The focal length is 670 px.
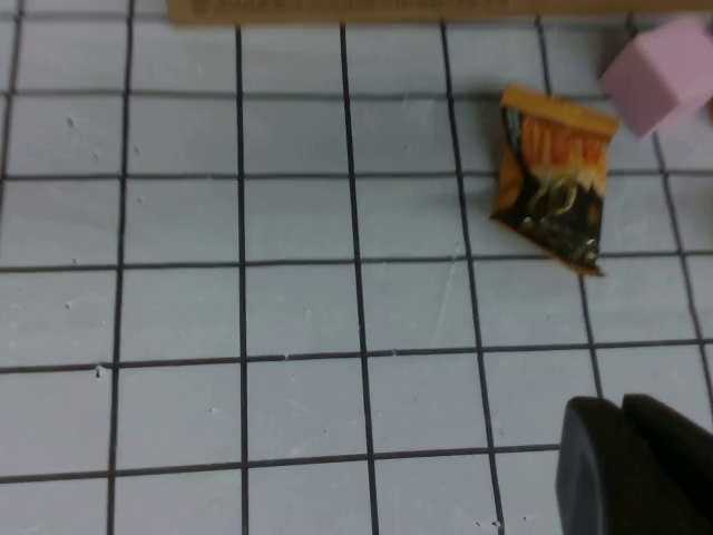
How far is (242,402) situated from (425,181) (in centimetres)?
12.6

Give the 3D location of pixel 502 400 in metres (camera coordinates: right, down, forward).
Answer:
(0.061, 0.051, 0.275)

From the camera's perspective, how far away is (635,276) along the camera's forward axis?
0.979 ft

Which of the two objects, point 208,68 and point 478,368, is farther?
point 208,68

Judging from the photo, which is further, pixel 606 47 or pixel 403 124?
pixel 606 47

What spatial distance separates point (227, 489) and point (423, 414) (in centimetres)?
8.1

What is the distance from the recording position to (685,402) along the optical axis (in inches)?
11.15

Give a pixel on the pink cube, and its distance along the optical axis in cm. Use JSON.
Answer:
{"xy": [658, 69], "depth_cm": 29.3}

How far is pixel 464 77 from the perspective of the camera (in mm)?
322

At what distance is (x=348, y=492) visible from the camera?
10.18 inches

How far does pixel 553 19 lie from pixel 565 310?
0.150 m

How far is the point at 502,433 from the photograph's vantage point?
0.890 feet

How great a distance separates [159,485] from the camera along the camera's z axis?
0.252 m

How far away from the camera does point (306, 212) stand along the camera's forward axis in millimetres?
291

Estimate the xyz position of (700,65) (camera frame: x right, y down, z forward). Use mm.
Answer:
(151, -92, 294)

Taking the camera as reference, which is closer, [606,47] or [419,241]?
[419,241]

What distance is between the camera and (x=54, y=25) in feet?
1.011

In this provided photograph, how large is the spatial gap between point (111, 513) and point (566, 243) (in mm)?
205
